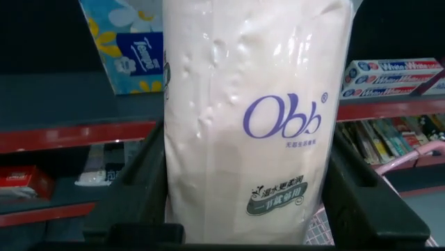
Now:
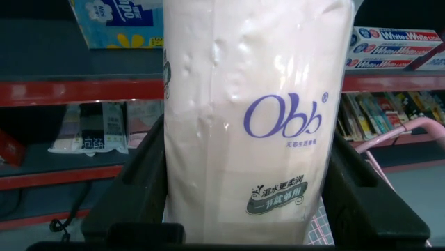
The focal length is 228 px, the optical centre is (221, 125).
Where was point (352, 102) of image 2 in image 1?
[365, 125]
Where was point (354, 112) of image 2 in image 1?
[368, 135]
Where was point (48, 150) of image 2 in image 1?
[74, 183]
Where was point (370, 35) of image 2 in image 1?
[369, 68]
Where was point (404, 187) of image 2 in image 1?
[435, 211]
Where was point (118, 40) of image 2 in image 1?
[140, 86]
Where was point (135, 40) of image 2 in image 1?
[154, 85]
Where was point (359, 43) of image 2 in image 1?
[360, 75]
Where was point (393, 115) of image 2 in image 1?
[411, 136]
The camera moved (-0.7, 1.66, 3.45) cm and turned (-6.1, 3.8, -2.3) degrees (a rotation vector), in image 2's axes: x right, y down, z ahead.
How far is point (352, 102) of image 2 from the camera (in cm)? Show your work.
Match in image 1: (365, 125)
Lens distortion: small
Without the rotation = (365, 125) rotated by (6.1, -3.8, 2.3) degrees = (346, 106)
Shift in x = 346 - 352 = -6 px, too small to triangulate
Estimated depth ≈ 99.4 cm
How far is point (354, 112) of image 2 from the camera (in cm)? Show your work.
Match in image 1: (368, 135)
Lens distortion: small
Without the rotation = (368, 135) rotated by (6.1, -3.8, 2.3) degrees = (347, 116)
Shift in x = 347 - 354 = -7 px, too small to triangulate
Estimated depth ≈ 97.0 cm
